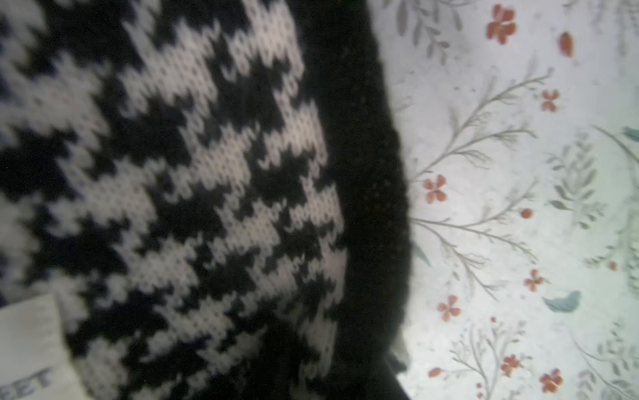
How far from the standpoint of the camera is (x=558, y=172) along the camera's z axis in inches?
4.84

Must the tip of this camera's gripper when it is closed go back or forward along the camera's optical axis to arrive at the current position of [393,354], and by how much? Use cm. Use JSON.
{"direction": "forward", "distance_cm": 2.5}

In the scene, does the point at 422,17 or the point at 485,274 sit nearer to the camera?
the point at 422,17

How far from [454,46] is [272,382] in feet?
0.474

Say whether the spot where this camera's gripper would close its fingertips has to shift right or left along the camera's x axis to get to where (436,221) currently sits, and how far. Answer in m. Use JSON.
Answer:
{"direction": "right", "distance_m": 0.060}

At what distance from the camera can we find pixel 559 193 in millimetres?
125

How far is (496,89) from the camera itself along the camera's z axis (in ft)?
0.364

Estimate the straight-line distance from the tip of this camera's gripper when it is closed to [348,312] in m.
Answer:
0.019

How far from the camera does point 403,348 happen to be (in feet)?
0.396

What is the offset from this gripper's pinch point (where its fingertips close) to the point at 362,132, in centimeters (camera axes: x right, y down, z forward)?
(2.0, -7.9, 0.7)

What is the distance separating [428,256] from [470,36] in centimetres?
10.1

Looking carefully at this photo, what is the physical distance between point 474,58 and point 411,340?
5.41 inches

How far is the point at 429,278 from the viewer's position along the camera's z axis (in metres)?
0.118

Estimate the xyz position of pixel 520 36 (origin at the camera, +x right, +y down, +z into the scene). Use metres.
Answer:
(0.099, -0.075, 0.109)

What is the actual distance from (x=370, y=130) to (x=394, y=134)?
0.012 metres

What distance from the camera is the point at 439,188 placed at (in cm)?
11.3

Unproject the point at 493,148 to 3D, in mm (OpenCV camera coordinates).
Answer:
(89, -24, 115)

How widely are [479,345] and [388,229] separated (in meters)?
0.090

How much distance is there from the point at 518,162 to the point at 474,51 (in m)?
0.058

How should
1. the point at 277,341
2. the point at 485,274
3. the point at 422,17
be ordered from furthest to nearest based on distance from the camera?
the point at 485,274 → the point at 422,17 → the point at 277,341

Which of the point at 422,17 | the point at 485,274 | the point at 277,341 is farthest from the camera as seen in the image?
the point at 485,274

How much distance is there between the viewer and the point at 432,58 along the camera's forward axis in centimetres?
10.4

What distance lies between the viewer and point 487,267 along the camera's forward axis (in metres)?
0.123

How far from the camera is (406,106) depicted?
4.12 inches

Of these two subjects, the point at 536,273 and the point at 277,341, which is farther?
the point at 536,273

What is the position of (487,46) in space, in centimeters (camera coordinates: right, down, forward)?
(8.1, -6.8, 10.7)

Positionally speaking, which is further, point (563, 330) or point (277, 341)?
point (563, 330)
